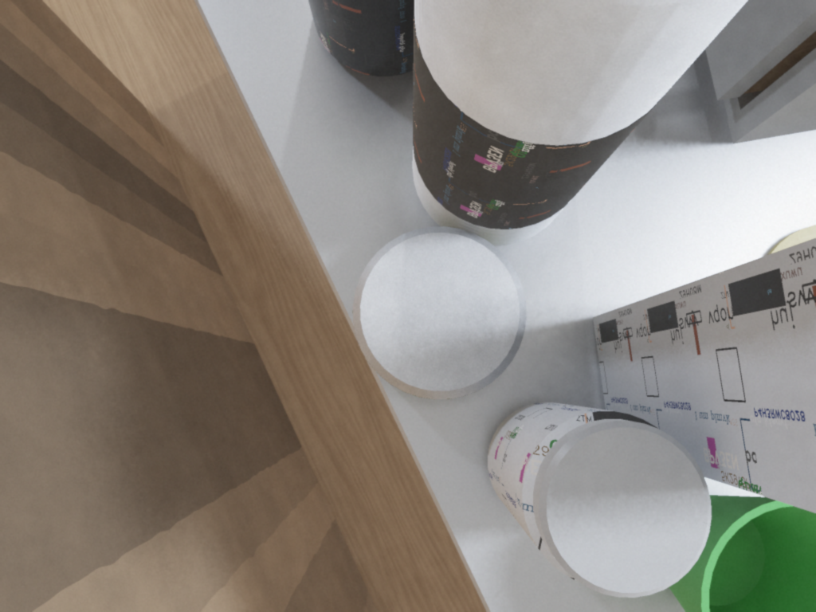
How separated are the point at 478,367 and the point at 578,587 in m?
0.128

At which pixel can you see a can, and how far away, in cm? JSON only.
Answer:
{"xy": [439, 312], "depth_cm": 32.2}

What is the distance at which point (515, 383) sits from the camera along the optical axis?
1.158 feet

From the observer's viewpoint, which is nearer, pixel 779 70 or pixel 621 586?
pixel 621 586

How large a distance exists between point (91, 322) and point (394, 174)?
0.313 metres

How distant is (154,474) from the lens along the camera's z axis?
0.519m

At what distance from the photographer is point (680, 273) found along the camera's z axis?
359mm

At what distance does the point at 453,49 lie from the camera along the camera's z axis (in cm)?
17.9

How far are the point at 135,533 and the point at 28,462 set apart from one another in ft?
0.348

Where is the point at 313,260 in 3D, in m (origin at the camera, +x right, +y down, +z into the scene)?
(-0.163, -0.079, 1.155)

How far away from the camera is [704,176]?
0.365 metres

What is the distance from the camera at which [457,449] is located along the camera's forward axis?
0.349 meters

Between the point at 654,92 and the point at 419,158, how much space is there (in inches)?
5.40

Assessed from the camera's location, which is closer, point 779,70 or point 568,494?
point 568,494

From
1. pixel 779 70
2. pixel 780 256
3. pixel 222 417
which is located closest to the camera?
pixel 780 256

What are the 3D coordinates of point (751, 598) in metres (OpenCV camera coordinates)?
(0.171, 0.146, 0.333)

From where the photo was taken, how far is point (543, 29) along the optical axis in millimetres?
146

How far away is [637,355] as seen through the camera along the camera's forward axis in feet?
0.960
